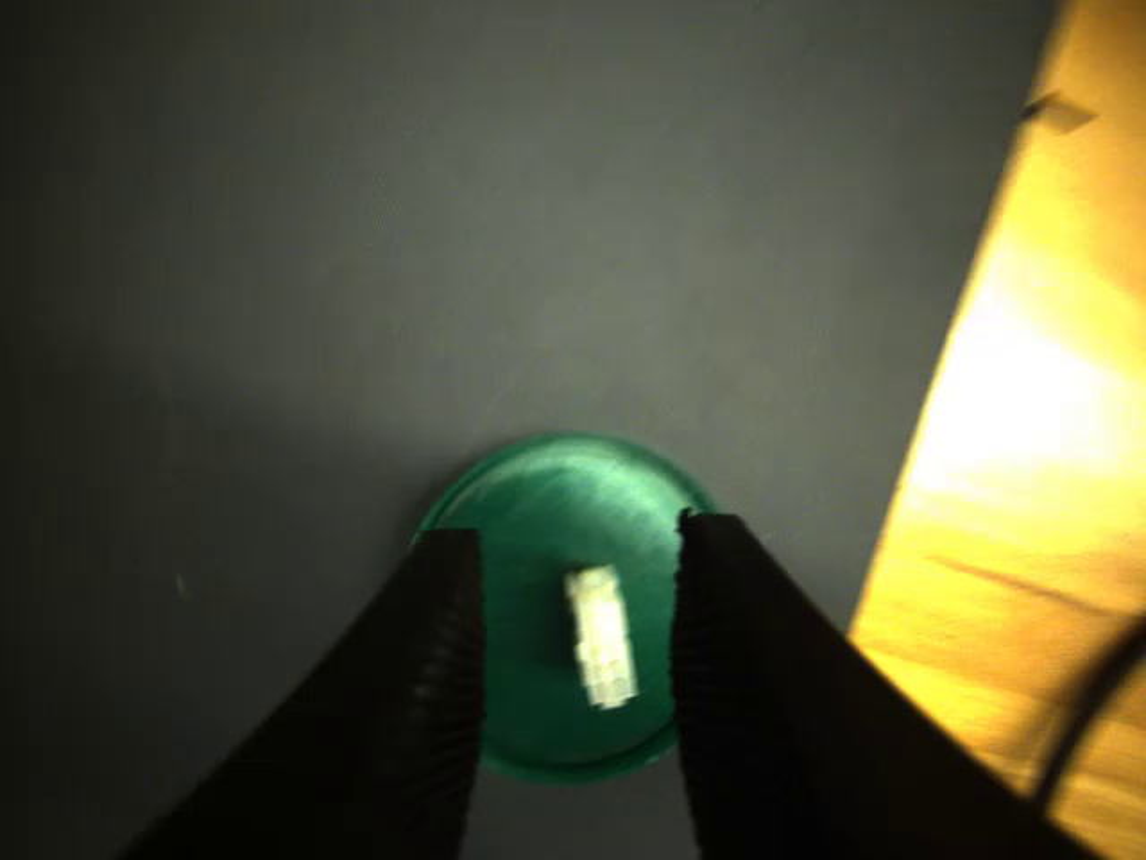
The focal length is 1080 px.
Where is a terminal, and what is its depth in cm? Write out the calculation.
Location: (602, 636)
Edge pixels: (590, 569), (612, 709)
Span in pixels = √((612 - 590)² + (709 - 569)²) = 142 px
True span ≈ 2.6 cm
Depth = focal length · true span / span in pixels = 1080 · 2.6 / 142 = 19.8 cm
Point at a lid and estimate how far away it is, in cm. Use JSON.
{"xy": [538, 509], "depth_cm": 20.4}
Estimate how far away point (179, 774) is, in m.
0.21
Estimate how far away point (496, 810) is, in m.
0.22
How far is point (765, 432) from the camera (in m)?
0.21
